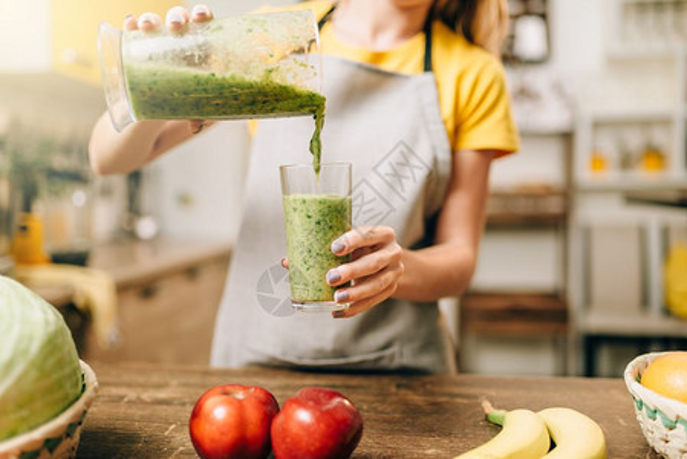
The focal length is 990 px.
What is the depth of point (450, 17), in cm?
133.9
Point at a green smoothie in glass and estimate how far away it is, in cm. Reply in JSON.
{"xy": [315, 230], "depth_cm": 93.6}
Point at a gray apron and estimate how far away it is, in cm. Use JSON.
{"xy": [380, 198], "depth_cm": 121.9}
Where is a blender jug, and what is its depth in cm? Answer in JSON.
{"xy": [214, 69], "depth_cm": 92.4}
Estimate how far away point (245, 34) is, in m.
0.933
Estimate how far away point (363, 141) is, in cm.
124.1
